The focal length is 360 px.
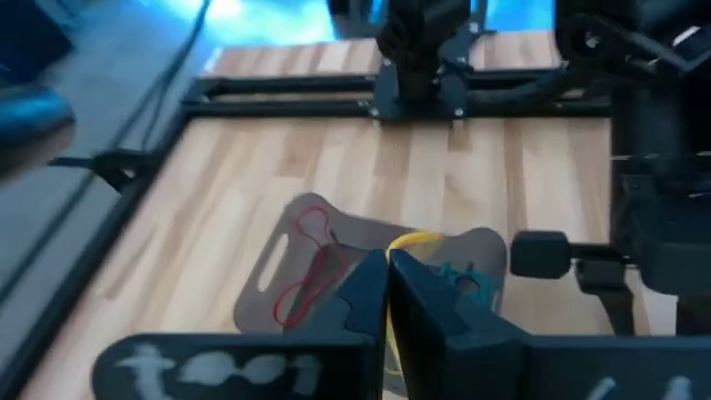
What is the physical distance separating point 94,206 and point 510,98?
1.859m

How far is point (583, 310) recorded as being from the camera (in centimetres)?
31.4

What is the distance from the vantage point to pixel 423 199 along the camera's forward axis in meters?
0.411

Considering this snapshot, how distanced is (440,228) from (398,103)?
183mm

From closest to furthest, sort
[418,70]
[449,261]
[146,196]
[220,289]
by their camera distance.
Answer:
[449,261] → [220,289] → [418,70] → [146,196]

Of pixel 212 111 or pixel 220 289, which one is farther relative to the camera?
pixel 212 111

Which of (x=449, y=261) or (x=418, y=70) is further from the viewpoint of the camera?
(x=418, y=70)

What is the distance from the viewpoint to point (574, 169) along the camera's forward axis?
397 millimetres

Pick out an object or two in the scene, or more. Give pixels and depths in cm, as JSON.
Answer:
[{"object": "bin", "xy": [291, 258], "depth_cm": 34.6}]

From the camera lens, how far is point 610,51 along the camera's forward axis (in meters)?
0.207

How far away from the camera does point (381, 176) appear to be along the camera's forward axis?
0.442 metres

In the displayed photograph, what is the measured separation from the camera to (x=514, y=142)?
0.434 m

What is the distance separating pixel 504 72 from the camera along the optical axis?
47.5 centimetres

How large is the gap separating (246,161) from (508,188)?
0.340 meters

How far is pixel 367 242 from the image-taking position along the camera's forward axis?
381 millimetres

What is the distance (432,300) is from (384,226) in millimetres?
315

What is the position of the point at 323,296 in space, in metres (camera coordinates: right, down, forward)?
(-0.034, 0.093, 0.362)

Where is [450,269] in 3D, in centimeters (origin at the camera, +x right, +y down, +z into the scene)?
(8.8, 6.2, 34.1)
